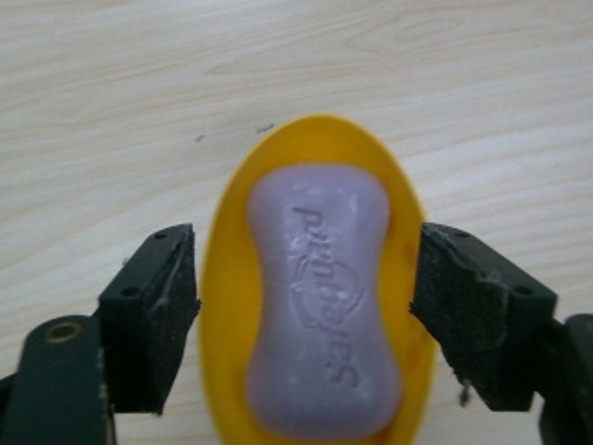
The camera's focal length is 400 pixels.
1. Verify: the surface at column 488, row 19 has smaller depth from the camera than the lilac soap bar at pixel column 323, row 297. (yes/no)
No
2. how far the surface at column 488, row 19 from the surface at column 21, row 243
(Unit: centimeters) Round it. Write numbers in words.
Twenty-six centimetres
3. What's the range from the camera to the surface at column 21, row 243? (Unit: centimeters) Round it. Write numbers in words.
Nineteen centimetres
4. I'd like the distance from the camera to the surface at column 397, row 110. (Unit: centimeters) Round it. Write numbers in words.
Twenty centimetres
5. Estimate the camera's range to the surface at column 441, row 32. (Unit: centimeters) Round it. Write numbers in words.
Twenty-one centimetres
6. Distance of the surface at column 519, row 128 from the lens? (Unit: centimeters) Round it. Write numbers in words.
Twenty centimetres
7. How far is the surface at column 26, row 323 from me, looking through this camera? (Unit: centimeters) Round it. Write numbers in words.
Eighteen centimetres
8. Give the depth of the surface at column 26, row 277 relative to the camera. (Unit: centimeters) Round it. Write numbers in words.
Eighteen centimetres
